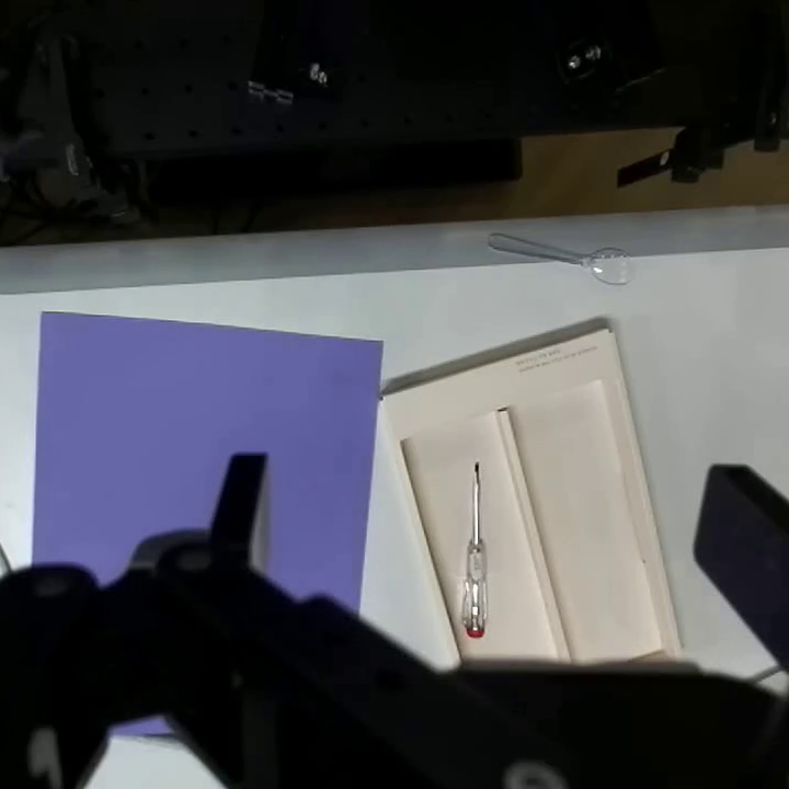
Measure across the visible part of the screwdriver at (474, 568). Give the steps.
Physical span ≈ 14.3 cm
Opposite edges: (474, 464), (474, 638)
Apparent span = 638 - 464 = 174 px
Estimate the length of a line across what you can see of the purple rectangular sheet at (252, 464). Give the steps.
Physical span ≈ 25.8 cm
Opposite edges: (36, 444), (370, 476)
Apparent span = √((370 - 36)² + (476 - 444)²) = 336 px
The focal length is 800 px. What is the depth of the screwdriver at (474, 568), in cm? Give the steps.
Depth = focal length · physical span / apparent span = 800 · 14.3 / 174 = 65.7 cm
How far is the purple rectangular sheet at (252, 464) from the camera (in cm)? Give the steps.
Depth = focal length · physical span / apparent span = 800 · 25.8 / 336 = 61.4 cm
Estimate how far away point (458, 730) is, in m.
0.07
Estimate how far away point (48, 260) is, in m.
0.60
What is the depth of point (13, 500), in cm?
61.7
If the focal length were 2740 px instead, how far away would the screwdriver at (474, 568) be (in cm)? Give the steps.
Depth = focal length · physical span / apparent span = 2740 · 14.3 / 174 = 225.2 cm
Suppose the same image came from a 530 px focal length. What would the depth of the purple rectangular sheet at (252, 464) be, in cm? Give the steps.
Depth = focal length · physical span / apparent span = 530 · 25.8 / 336 = 40.7 cm
